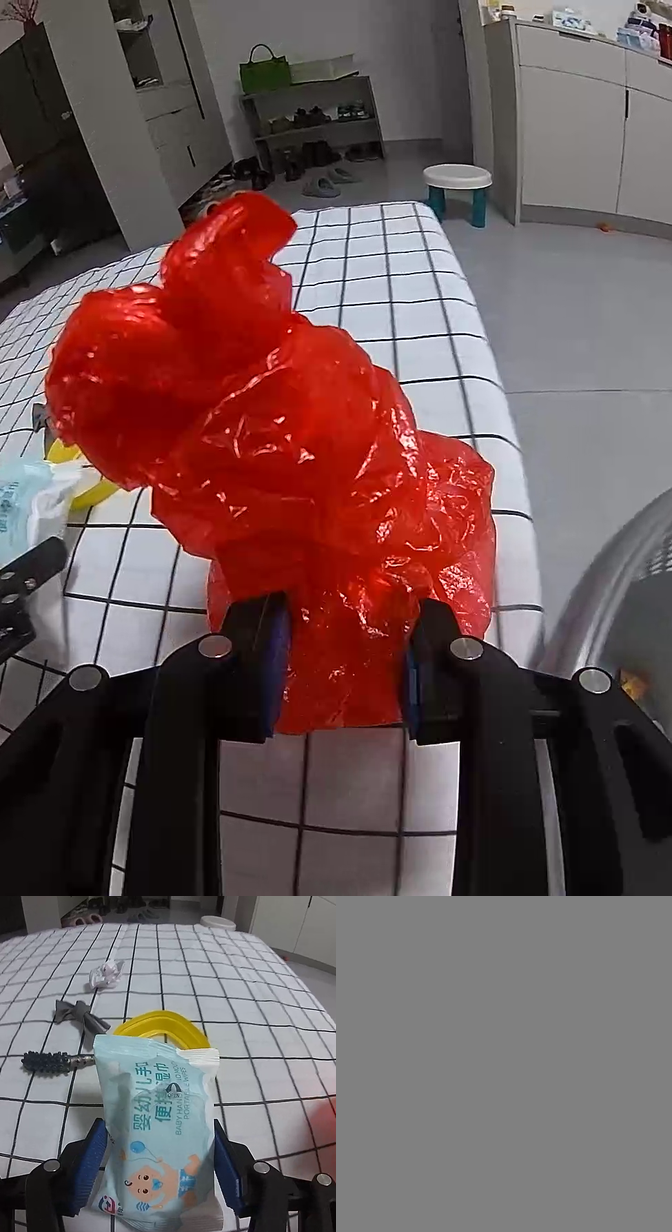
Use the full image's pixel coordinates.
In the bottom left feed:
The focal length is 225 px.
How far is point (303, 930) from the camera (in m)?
1.192
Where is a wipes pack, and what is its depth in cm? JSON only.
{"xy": [160, 1129], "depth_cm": 9.8}
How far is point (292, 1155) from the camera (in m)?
0.137
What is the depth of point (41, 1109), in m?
0.152
